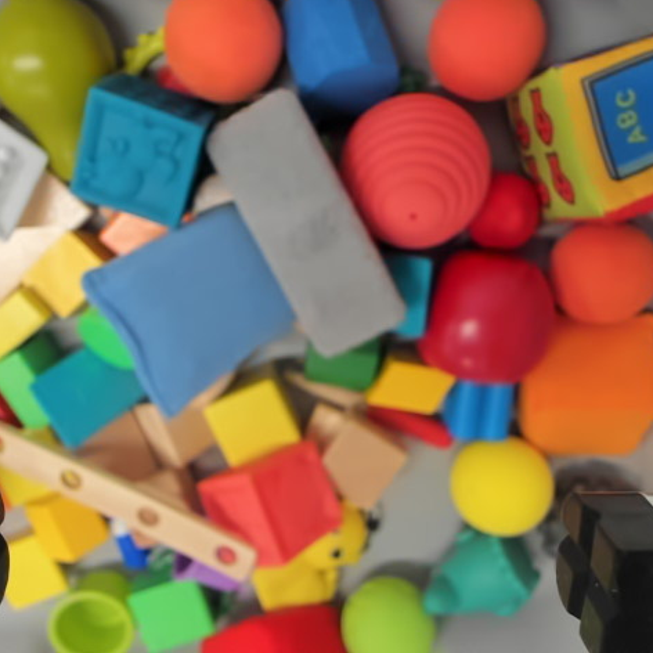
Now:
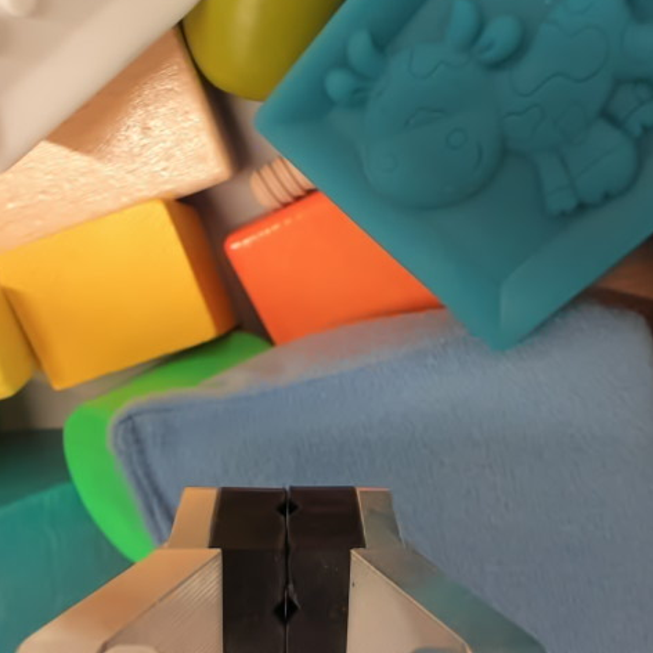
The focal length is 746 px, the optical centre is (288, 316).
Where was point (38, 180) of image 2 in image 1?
[23, 242]
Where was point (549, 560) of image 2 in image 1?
[228, 291]
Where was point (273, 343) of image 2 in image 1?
hidden
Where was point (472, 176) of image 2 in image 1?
[135, 182]
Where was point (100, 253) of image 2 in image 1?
[55, 259]
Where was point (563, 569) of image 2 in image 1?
[236, 293]
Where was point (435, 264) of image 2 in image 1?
[142, 212]
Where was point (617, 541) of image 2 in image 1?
[253, 278]
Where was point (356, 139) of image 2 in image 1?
[99, 185]
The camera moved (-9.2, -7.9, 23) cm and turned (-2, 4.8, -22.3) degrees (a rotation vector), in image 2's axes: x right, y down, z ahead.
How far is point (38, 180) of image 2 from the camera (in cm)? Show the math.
Match in image 1: (23, 242)
Lens distortion: too large to triangulate
Depth by eye ≈ 14.9 cm
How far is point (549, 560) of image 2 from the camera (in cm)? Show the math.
Match in image 1: (228, 291)
Lens distortion: small
Without the rotation = (228, 291) rotated by (2, -4.8, 22.3) degrees = (185, 232)
Shift in x = 185 − 549 = -364 px
Pixels from centre = 185 − 288 = -103 px
Depth = (focal length × move right − pixels from centre × move ahead) / shift = (746 × (-9.2) − (-103) × 23) / (-364) = (-6863.2 − (-2369)) / (-364) = -4494.2 / (-364) = 12.3 cm
